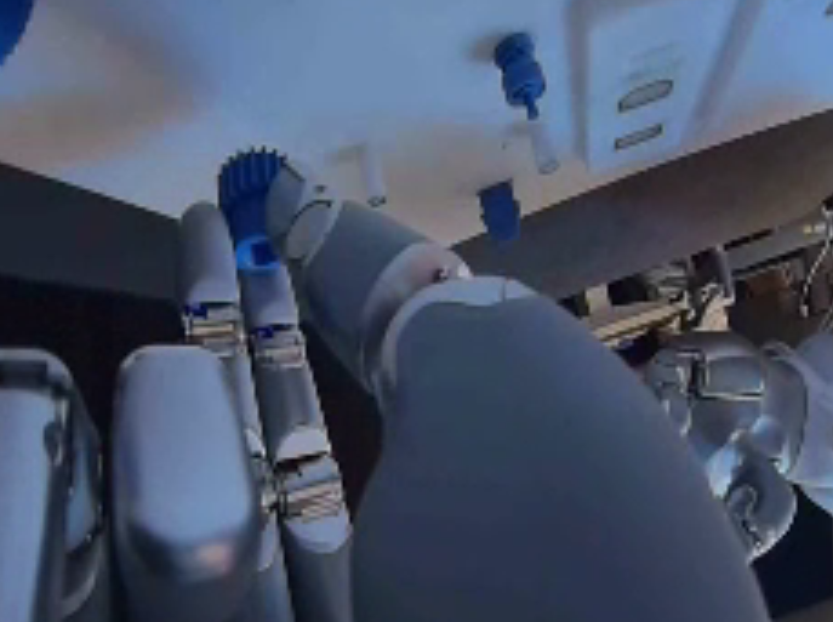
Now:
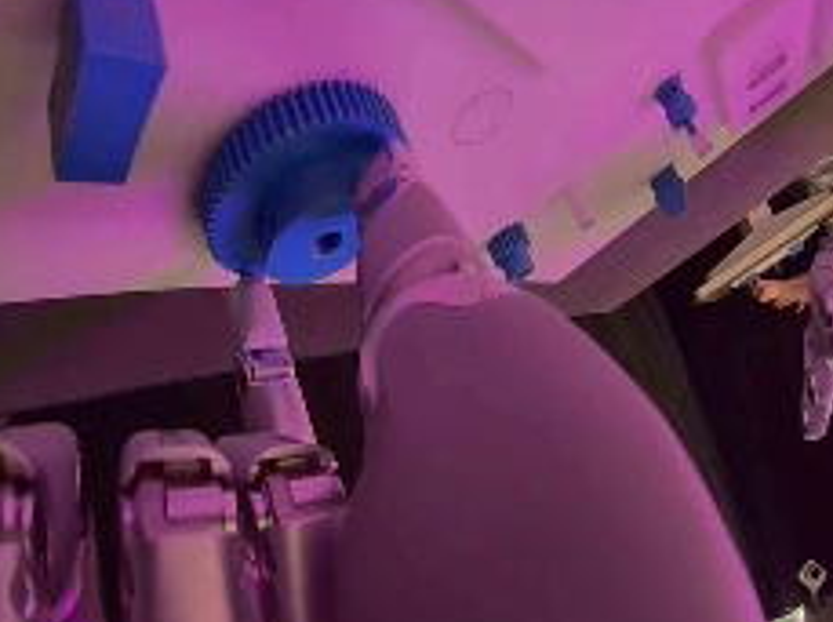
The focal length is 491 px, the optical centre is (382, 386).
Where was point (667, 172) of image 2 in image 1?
[501, 189]
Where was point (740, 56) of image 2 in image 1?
[617, 46]
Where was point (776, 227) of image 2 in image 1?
[610, 318]
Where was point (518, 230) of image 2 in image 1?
[281, 179]
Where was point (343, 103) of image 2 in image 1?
out of view
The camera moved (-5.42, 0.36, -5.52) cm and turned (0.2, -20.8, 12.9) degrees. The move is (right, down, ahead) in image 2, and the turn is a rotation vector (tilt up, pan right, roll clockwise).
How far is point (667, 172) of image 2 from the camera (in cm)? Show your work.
In image 1: (501, 189)
Lens distortion: too large to triangulate
Estimated depth ≈ 26.1 cm
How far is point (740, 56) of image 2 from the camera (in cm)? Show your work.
In image 1: (617, 46)
Lens distortion: too large to triangulate
Estimated depth ≈ 15.7 cm
